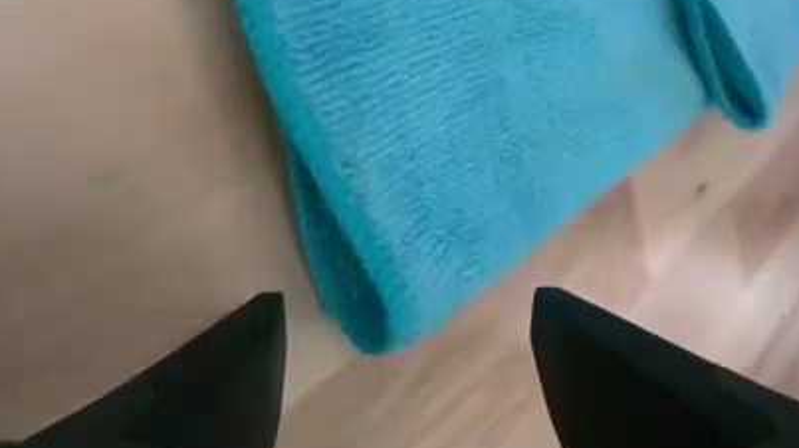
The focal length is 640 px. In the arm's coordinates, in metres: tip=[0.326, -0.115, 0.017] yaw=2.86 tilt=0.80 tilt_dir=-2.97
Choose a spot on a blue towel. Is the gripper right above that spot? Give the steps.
Blue towel: pixel (510, 4)
Spot straight below the gripper: (367, 311)
Error right in the image: about 0.049 m
Error up in the image: about 0.065 m
Image right, in the arm's axes = (cos(yaw), sin(yaw)) = (cos(2.86), sin(2.86)) = (-0.961, 0.278)
Image up, in the arm's axes = (-sin(yaw), cos(yaw)) = (-0.278, -0.961)
Move = error right * image right + error up * image up = 0.049 * (-0.961, 0.278) + 0.065 * (-0.278, -0.961) = (-0.065, -0.049) m
Goal = tip + move = (0.326, -0.115) + (-0.065, -0.049) = (0.261, -0.164) m
Distance to move = sqrt((-0.065)^2 + (-0.049)^2) = 0.081 m
Lined up (within 0.02 m)? 0.081 >= 0.02, so no
